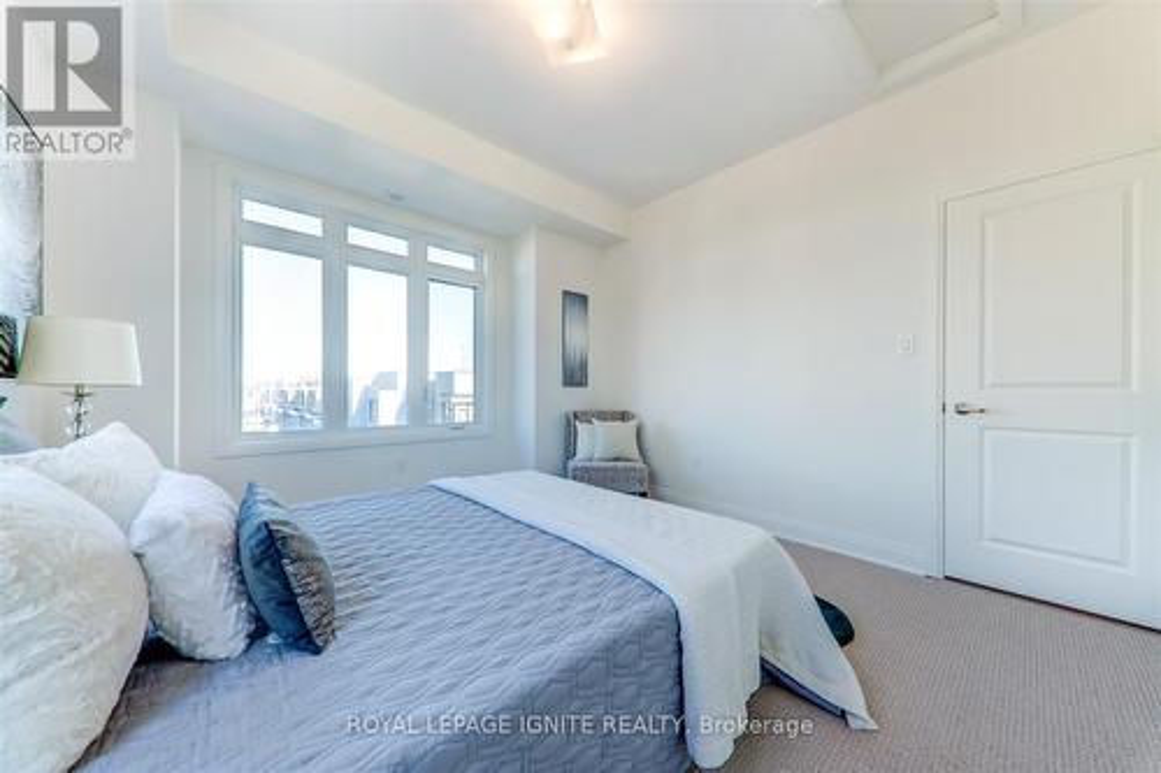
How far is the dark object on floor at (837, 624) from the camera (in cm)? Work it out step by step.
Edges: (818, 595), (845, 646)
Physical size ~ 24.9 cm
Size in pixels = sqrt((845 - 818)**2 + (646 - 595)**2) = 58 px
Focal length ~ 470 px
Depth = focal length * physical size / size in pixels = 470 * 24.9 / 58 = 201.8 cm
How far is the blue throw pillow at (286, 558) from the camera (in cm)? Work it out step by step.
Edges: (248, 483), (319, 654)
Physical size ~ 37.5 cm
Size in pixels = sqrt((319 - 248)**2 + (654 - 483)**2) = 185 px
Depth = focal length * physical size / size in pixels = 470 * 37.5 / 185 = 95.3 cm
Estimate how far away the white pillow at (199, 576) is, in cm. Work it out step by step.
Edges: (174, 470), (204, 660)
Physical size ~ 37.3 cm
Size in pixels = sqrt((204 - 174)**2 + (660 - 470)**2) = 192 px
Depth = focal length * physical size / size in pixels = 470 * 37.3 / 192 = 91.3 cm
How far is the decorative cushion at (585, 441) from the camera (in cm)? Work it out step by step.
Edges: (586, 422), (583, 461)
Physical size ~ 35.0 cm
Size in pixels = sqrt((586 - 583)**2 + (461 - 422)**2) = 39 px
Depth = focal length * physical size / size in pixels = 470 * 35.0 / 39 = 421.8 cm
